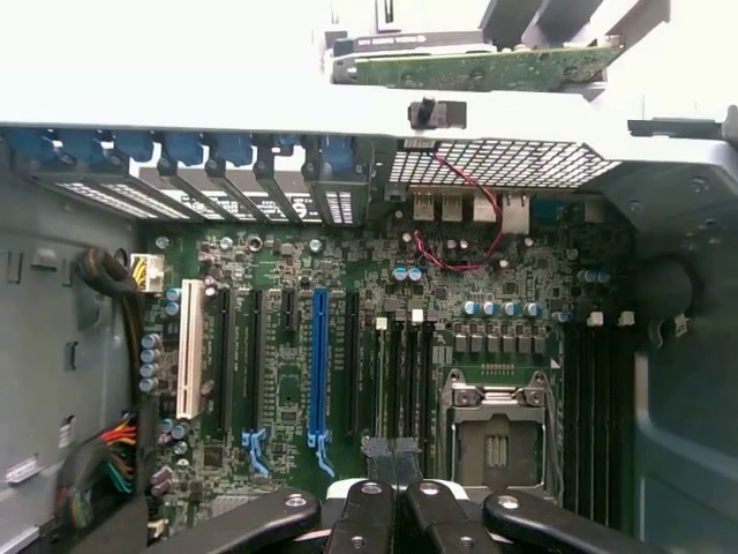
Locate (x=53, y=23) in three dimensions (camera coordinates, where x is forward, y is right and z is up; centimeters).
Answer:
(32.0, -22.4, 18.4)

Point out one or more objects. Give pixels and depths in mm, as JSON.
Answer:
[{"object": "socket", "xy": [498, 429], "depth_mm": 292}]

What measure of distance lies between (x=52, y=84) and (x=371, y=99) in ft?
0.347

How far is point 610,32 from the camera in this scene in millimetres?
251

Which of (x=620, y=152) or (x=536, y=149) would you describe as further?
(x=536, y=149)

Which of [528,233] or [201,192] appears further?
[528,233]

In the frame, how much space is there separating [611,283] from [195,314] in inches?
10.73

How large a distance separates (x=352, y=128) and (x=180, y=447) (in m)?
0.239

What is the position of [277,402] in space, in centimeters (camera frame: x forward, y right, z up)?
(29.4, -5.9, -7.8)

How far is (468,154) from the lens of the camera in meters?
0.212

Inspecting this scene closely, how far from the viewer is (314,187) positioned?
0.660ft

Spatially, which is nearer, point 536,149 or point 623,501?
point 536,149

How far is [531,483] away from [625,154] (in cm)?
21.6

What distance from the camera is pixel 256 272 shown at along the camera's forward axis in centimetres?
29.8

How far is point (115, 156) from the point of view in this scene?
0.620ft

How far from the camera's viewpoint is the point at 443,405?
293 millimetres

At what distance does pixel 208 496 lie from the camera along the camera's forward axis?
28.9 cm

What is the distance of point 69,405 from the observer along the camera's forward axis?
234 millimetres
